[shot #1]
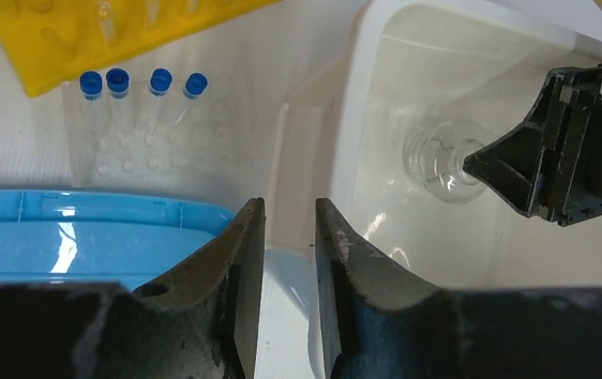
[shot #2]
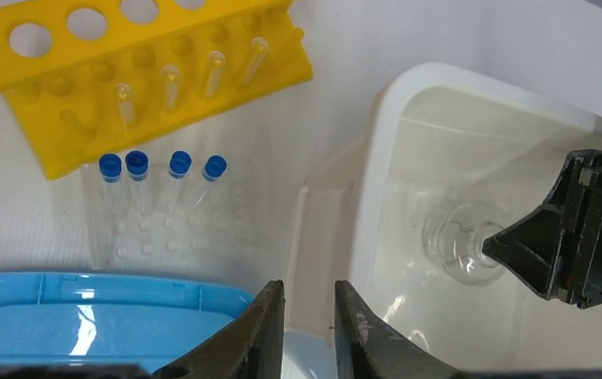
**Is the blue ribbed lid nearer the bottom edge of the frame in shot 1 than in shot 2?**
No.

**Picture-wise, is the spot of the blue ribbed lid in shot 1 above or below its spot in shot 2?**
Above.

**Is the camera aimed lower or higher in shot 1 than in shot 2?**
Lower.

